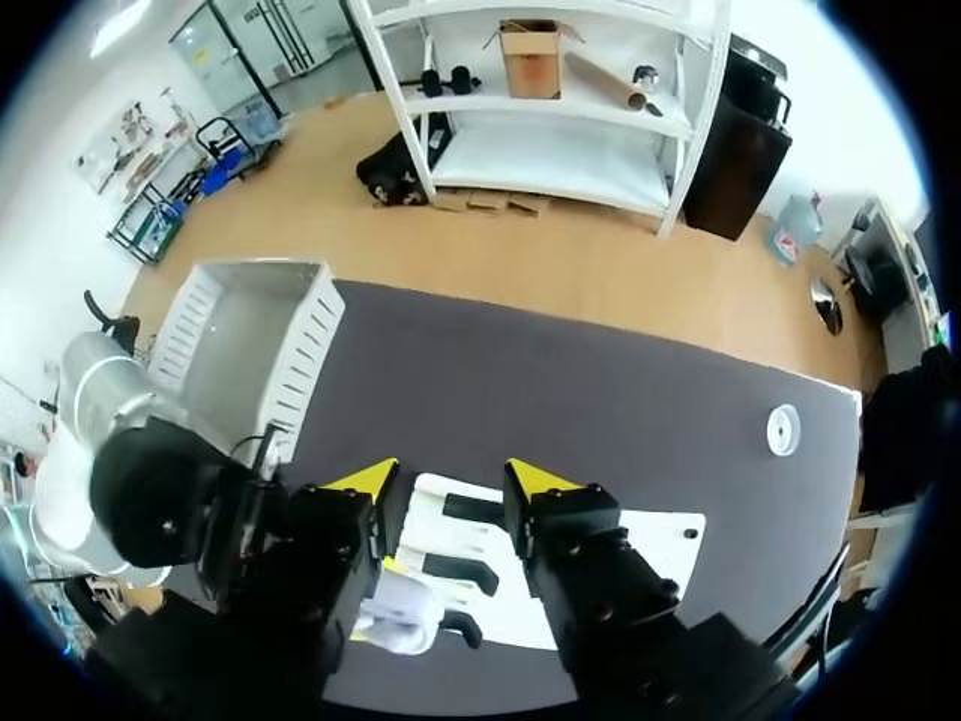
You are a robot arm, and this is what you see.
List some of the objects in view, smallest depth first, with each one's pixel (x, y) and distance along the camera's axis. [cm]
white plastic basket: [244, 346]; 40.0 cm
white metal shelf: [578, 99]; 76.6 cm
black dumbbell: [461, 83]; 85.7 cm
black dumbbell: [431, 86]; 88.4 cm
white metal shelf: [518, 156]; 129.3 cm
cardboard box: [535, 205]; 131.8 cm
cardboard box: [490, 202]; 136.5 cm
black backpack: [389, 174]; 138.5 cm
cardboard box: [449, 200]; 141.6 cm

